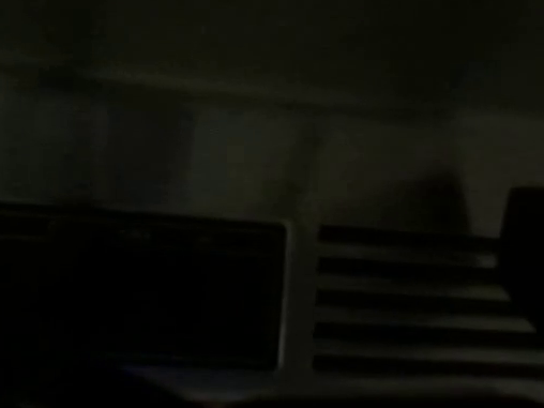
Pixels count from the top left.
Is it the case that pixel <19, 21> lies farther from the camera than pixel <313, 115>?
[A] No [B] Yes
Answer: A
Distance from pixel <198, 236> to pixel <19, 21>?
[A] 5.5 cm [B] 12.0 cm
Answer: A
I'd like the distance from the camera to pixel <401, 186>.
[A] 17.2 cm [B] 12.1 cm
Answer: A
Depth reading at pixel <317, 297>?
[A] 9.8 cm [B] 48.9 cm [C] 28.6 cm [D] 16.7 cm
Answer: D
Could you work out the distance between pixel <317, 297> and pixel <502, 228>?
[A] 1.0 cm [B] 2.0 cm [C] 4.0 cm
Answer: C
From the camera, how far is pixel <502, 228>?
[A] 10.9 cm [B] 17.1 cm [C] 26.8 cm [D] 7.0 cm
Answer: B
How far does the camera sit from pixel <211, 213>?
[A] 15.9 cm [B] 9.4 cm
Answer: A
